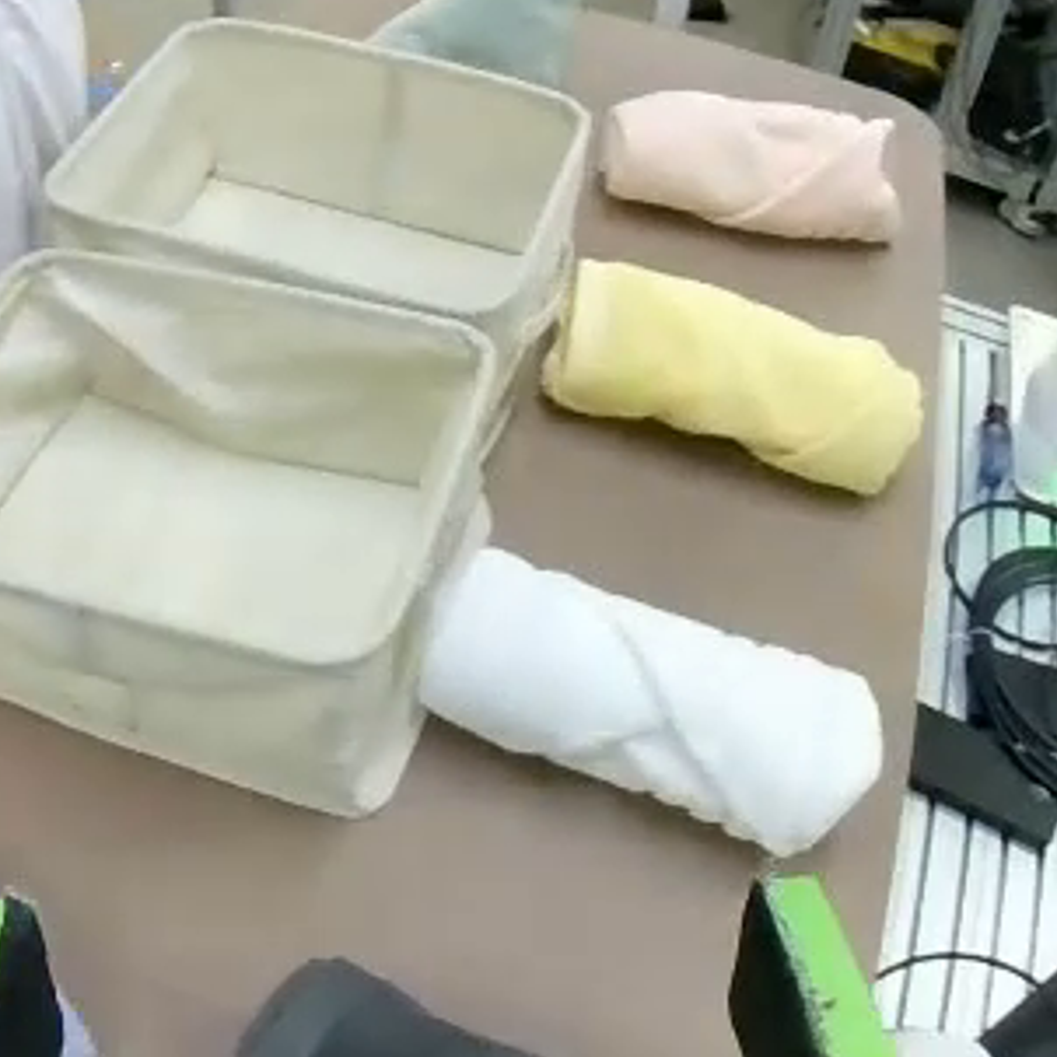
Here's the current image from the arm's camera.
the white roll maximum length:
22.2 centimetres
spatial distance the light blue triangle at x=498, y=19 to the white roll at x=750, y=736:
59.8 centimetres
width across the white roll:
8.5 centimetres
